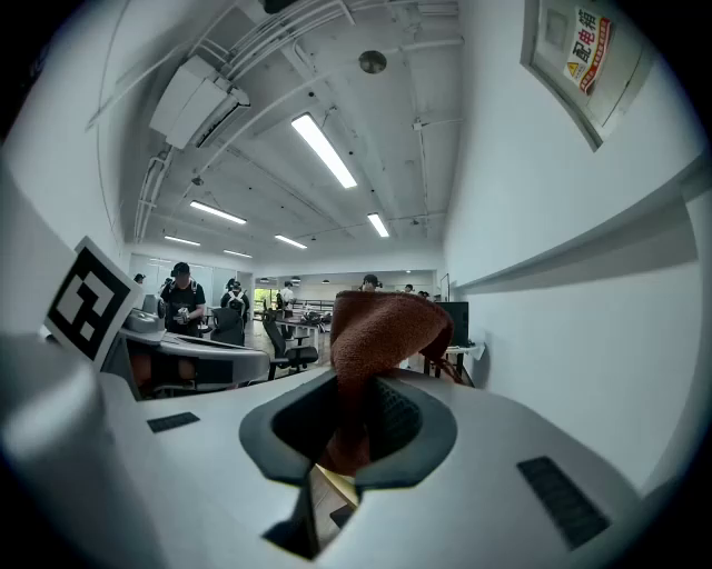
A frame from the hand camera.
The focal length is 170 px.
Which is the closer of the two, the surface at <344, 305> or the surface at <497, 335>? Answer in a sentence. Between the surface at <344, 305> and the surface at <497, 335>, the one closer to the camera is the surface at <344, 305>.
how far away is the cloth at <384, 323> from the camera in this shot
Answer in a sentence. The cloth at <384, 323> appears at a camera distance of 0.10 m.
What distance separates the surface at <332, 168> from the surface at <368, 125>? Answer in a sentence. Going straight from the surface at <332, 168> to the surface at <368, 125> covers 0.74 m.
